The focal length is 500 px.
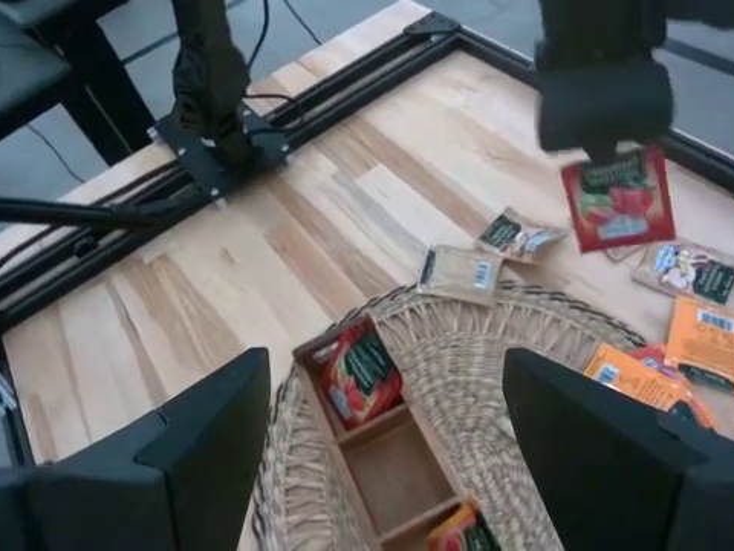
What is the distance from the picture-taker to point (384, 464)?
409 mm

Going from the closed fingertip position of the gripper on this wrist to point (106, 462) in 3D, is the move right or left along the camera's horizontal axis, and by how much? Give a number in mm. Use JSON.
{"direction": "left", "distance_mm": 36}

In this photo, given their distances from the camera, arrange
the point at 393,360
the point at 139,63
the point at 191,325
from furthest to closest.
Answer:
1. the point at 139,63
2. the point at 191,325
3. the point at 393,360

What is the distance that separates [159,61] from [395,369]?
2.438 metres

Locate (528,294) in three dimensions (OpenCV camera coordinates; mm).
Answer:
(155, 19, 488)

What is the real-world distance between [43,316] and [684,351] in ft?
2.203

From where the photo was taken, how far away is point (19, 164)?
5.598 ft

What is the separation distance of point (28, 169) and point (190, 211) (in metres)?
1.529

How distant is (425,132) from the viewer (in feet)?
2.107

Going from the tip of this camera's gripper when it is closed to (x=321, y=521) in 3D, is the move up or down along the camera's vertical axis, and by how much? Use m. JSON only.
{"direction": "down", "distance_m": 0.182}

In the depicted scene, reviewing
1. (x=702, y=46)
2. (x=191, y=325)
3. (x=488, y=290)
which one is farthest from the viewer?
(x=702, y=46)

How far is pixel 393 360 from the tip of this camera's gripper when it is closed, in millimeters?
277

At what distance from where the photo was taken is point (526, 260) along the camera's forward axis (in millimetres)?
506

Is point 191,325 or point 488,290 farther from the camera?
point 191,325

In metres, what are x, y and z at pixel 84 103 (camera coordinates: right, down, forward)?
(-0.522, -0.318, 0.884)

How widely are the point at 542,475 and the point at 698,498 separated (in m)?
0.036

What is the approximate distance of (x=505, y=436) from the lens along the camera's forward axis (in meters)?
0.417

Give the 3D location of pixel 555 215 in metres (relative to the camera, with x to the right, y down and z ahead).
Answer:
(0.200, -0.064, 0.539)

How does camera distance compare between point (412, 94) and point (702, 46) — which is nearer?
point (412, 94)

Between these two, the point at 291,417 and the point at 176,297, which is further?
the point at 176,297

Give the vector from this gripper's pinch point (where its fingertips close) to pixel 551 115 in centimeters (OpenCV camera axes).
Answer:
(9.2, -10.3, 15.5)

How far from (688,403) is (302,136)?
1.692ft

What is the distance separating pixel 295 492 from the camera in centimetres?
41.8

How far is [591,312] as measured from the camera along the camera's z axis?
18.49 inches

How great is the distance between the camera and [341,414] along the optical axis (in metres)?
0.411

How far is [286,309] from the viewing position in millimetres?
524

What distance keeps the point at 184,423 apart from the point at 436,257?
0.468m
